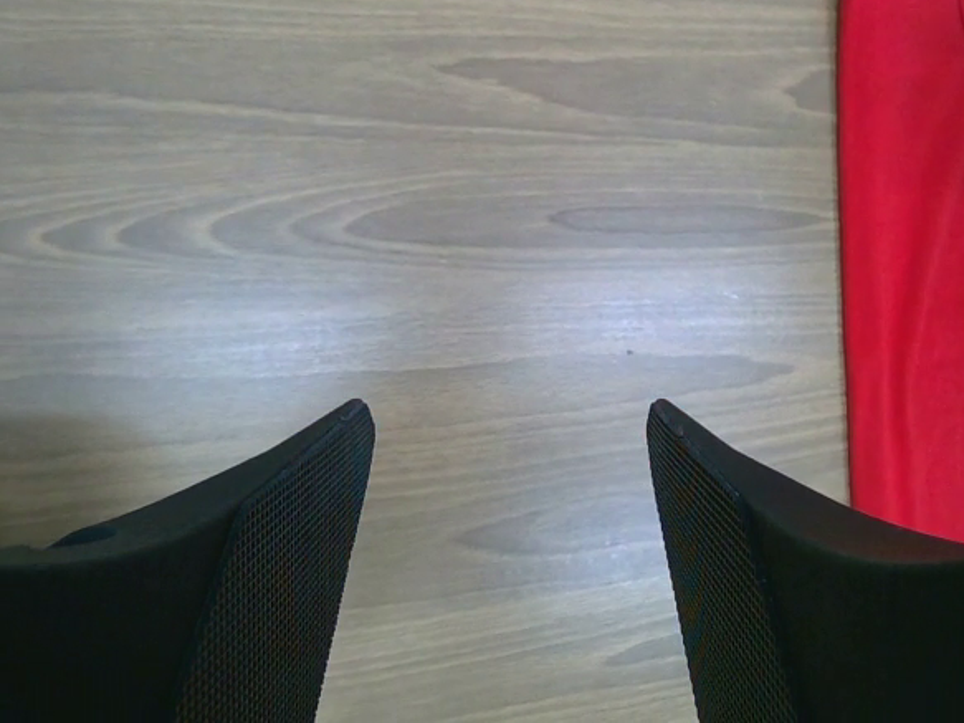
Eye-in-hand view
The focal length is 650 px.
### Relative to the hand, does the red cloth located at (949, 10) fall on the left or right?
right

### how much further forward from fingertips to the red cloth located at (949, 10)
30.6 centimetres

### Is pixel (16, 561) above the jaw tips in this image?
no

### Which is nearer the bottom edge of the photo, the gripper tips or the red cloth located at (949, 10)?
the gripper tips

